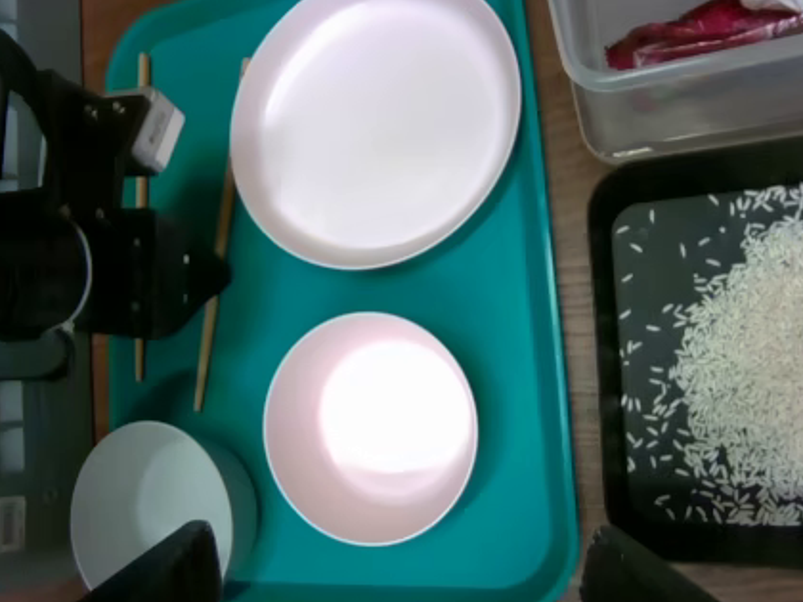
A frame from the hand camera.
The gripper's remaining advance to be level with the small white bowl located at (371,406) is 24 cm.
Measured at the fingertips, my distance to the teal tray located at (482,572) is 27 cm.
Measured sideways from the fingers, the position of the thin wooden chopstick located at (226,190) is 12 cm to the left.
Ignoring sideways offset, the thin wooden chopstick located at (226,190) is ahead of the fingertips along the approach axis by 35 cm.
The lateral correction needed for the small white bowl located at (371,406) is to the left.
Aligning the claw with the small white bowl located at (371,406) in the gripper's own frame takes 2 cm to the left and 12 cm down.
